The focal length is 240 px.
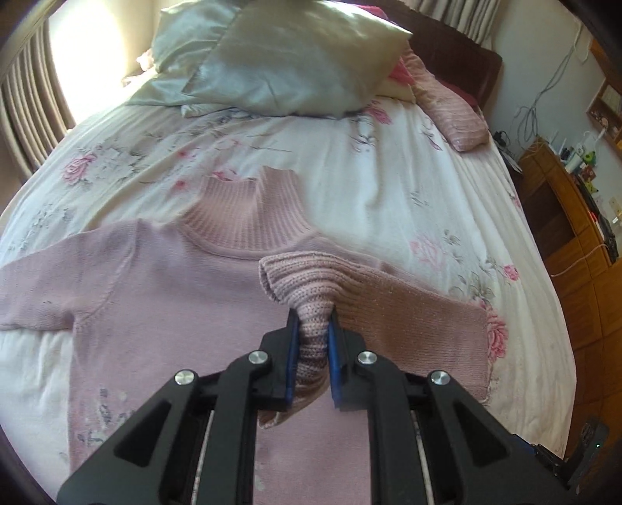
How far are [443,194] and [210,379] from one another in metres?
0.55

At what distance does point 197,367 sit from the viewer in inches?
8.45

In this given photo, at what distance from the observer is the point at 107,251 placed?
24.6cm

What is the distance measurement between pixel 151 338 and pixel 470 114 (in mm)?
1079

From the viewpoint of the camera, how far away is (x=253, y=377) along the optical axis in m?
0.07

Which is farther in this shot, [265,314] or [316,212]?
[316,212]

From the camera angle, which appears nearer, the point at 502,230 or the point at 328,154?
the point at 328,154

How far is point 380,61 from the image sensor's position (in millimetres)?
425

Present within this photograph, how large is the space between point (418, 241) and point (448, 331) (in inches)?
7.77

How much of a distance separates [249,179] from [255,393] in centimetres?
33.7

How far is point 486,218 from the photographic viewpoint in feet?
1.52

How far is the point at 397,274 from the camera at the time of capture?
299 millimetres

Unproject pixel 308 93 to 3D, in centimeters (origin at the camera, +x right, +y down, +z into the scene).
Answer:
(-0.9, -35.7, 44.0)

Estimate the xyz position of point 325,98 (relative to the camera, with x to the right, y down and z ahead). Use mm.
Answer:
(30, -355, 454)

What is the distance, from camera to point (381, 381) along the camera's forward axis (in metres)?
0.06

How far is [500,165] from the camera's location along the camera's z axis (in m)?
0.69

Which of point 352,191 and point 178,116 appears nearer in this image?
point 352,191
